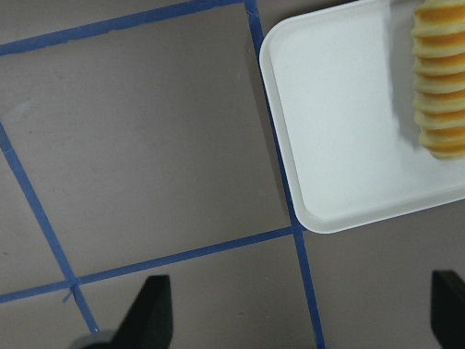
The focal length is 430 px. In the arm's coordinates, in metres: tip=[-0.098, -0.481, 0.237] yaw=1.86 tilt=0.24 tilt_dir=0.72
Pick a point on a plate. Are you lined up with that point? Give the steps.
Plate: pixel (337, 63)
Where the gripper would land: (251, 104)
Offset right in the picture ≈ 0.077 m
Offset up in the picture ≈ 0.035 m
Picture right, in the arm's axes = (cos(yaw), sin(yaw)) = (cos(1.86), sin(1.86)) = (-0.285, 0.958)
Picture up, in the arm's axes = (-sin(yaw), cos(yaw)) = (-0.958, -0.285)
Move = offset right * picture right + offset up * picture up = 0.077 * (-0.285, 0.958) + 0.035 * (-0.958, -0.285) = (-0.055, 0.064) m
New position = tip + move = (-0.098, -0.481) + (-0.055, 0.064) = (-0.153, -0.417) m
Length of the move = sqrt((-0.055)^2 + 0.064^2) = 0.084 m
Lined up (within 0.02 m)? 0.084 >= 0.02, so no
